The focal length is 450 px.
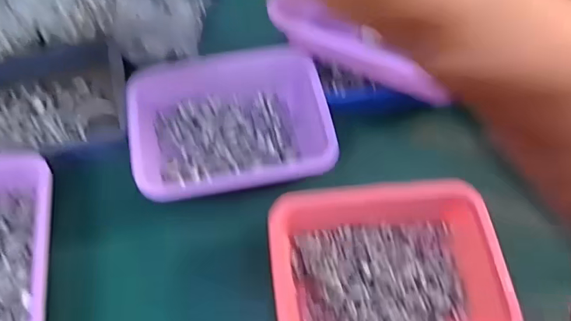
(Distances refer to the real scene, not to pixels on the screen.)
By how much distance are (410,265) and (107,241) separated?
1.286 feet

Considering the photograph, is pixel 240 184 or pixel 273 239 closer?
pixel 273 239

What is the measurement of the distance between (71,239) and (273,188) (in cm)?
27.5

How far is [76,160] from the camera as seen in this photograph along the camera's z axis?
58.2 cm

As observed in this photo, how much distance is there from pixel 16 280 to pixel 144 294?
15.6 centimetres

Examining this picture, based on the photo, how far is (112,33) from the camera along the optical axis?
649 millimetres

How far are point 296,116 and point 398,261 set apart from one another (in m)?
0.246

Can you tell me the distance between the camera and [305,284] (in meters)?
0.578

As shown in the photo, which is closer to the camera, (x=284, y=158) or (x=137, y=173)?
(x=137, y=173)

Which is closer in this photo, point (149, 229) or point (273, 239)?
point (273, 239)

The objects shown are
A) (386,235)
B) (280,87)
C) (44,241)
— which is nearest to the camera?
(44,241)

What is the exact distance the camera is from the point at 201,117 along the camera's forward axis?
0.665 m

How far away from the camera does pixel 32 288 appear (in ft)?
1.655

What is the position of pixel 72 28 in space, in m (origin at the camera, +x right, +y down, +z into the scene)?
(-0.307, -0.190, 0.634)

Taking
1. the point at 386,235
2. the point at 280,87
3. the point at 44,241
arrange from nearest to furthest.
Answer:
1. the point at 44,241
2. the point at 386,235
3. the point at 280,87

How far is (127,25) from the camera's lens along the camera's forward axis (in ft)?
2.204

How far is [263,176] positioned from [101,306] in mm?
268

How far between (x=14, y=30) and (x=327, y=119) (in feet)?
1.544

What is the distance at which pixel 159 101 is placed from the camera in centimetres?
65.6

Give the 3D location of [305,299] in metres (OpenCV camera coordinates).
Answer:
(0.024, 0.172, 0.576)

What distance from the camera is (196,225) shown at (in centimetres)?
64.8

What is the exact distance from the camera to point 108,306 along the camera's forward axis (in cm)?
58.7

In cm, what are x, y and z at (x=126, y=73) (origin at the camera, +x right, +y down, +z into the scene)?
(-23.1, -12.6, 64.4)
